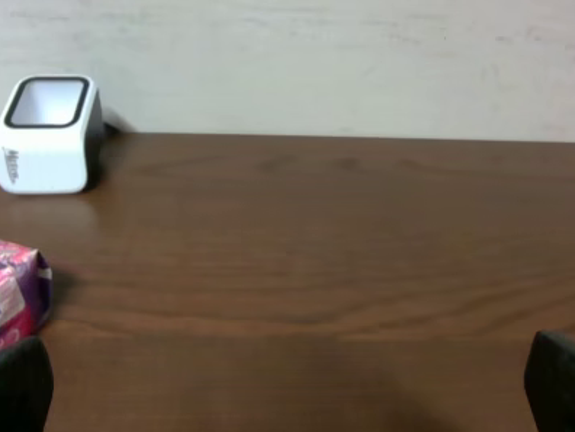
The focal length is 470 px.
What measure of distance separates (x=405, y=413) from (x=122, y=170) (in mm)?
387

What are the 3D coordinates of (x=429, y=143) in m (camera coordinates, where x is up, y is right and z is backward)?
(0.095, 0.186, -0.618)

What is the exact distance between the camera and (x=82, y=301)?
343mm

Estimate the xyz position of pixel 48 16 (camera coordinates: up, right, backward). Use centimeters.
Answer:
(23.0, -27.6, -53.4)

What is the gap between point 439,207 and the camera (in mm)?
480

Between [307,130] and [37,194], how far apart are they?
0.330m

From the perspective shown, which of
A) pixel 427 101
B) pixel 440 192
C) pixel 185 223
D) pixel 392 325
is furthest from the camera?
pixel 427 101

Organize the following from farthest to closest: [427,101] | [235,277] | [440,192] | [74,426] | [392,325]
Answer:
[427,101], [440,192], [235,277], [392,325], [74,426]

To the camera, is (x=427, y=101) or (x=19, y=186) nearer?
(x=19, y=186)

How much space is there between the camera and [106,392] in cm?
28.1

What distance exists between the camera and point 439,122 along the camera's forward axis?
0.625m

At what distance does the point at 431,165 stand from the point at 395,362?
31.6cm

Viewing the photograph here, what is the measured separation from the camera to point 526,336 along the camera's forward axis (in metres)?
0.331

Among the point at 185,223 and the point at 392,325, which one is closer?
the point at 392,325

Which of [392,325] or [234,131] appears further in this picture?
[234,131]

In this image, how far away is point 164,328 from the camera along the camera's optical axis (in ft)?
1.068

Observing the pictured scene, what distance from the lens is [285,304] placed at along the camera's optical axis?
13.77 inches

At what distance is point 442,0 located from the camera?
0.545 m

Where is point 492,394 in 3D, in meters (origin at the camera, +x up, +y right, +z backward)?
(-0.109, 0.126, -0.290)

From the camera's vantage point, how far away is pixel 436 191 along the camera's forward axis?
506mm

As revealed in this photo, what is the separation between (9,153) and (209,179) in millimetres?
194

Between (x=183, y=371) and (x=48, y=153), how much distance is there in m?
0.270

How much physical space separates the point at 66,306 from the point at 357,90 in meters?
0.423
